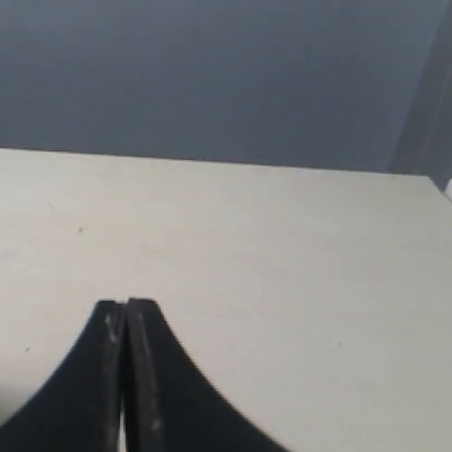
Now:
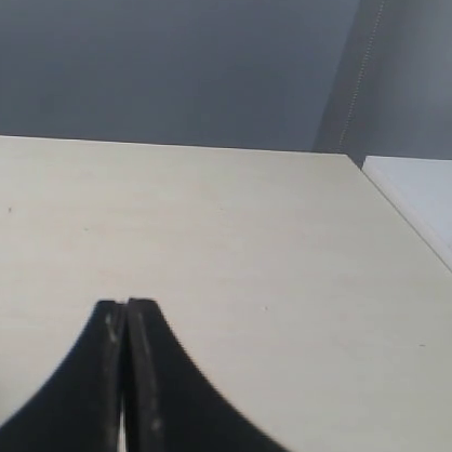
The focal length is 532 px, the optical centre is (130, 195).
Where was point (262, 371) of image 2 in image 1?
[336, 411]
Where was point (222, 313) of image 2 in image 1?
[293, 346]
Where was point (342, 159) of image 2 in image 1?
[423, 181]
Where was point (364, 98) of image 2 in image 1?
[448, 116]
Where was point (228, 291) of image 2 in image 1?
[300, 323]
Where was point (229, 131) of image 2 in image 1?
[300, 149]
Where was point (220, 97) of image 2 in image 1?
[290, 115]
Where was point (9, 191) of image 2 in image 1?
[79, 213]
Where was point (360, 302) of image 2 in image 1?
[444, 341]
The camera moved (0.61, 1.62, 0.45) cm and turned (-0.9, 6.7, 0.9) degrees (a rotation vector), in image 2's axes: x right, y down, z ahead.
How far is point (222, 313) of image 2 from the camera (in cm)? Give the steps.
Match in image 1: (293, 346)
Lens distortion: small
Without the rotation = (293, 346) rotated by (0.9, -6.7, -0.9) degrees = (229, 331)
Shift in y = 331 - 313 = 18 px
Pixels from centre = 331 - 195 = 136 px
Depth = (focal length × move down - pixels from centre × move ahead) / shift = (532 × 1.62 - 136 × 0.45) / 18 = (861.84 - 61.2) / 18 = 800.64 / 18 = 44.5 cm
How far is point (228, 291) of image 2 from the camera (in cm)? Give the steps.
Match in image 1: (300, 323)
Lens distortion: small
Without the rotation = (300, 323) rotated by (0.9, -6.7, -0.9) degrees = (235, 308)
Shift in y = 308 - 291 = 17 px
Pixels from centre = 308 - 195 = 113 px
Depth = (focal length × move down - pixels from centre × move ahead) / shift = (532 × 1.62 - 113 × 0.45) / 17 = (861.84 - 50.85) / 17 = 810.99 / 17 = 47.7 cm
